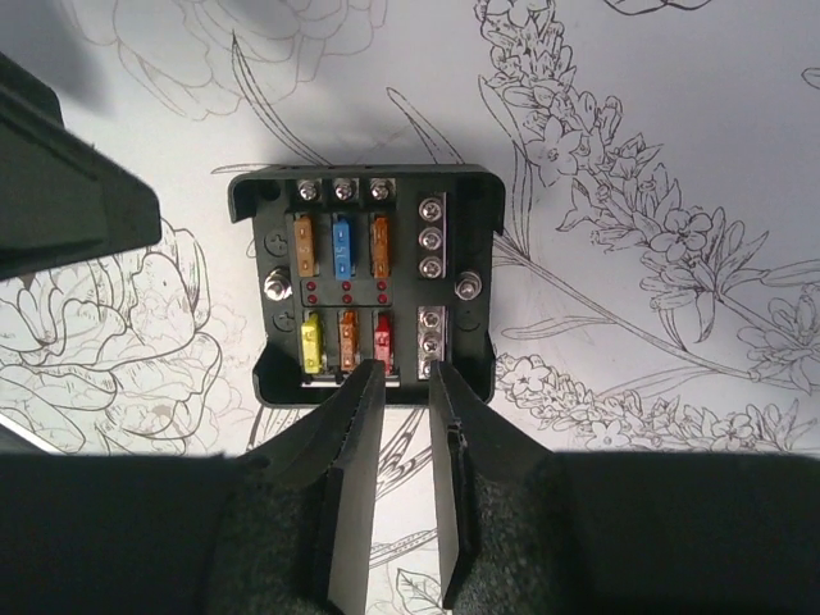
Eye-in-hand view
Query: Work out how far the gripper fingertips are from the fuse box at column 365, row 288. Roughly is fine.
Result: 4 centimeters.
